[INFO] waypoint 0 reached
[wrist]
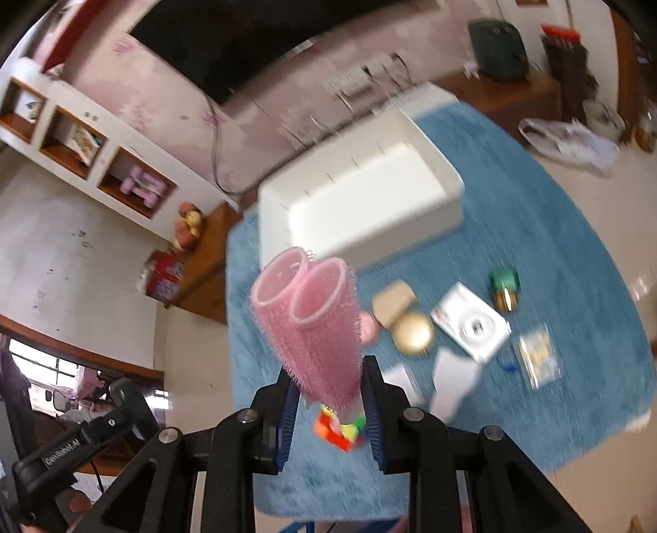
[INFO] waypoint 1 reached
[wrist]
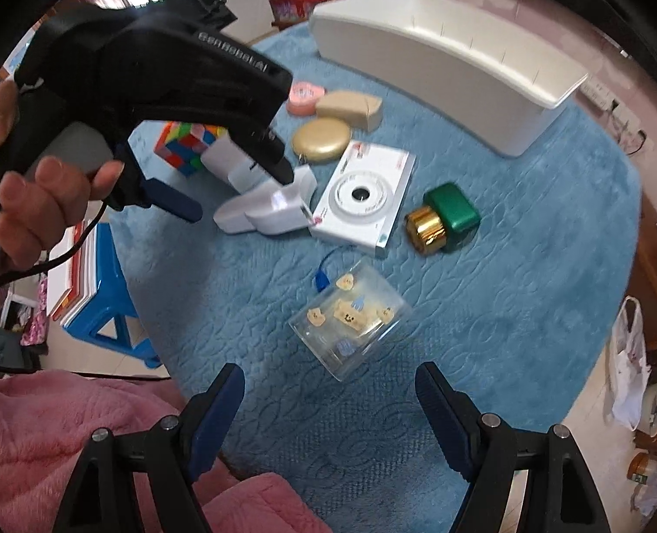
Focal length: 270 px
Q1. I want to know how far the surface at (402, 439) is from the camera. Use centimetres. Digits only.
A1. 14.1

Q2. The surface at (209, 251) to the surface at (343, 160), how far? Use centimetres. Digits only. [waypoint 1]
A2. 13.1

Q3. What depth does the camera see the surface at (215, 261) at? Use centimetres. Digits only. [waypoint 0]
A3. 103.4

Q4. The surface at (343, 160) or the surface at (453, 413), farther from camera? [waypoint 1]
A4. surface at (343, 160)

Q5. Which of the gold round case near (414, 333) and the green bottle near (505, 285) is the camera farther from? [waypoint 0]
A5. gold round case

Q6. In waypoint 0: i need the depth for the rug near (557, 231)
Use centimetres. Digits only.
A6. 26.5

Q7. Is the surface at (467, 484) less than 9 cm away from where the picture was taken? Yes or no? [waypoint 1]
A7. no

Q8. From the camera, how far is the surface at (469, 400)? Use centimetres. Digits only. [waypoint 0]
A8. 25.2

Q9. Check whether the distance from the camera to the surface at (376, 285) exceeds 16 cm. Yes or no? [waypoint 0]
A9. yes

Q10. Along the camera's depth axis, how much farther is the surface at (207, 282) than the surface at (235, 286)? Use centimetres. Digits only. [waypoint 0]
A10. 55.9

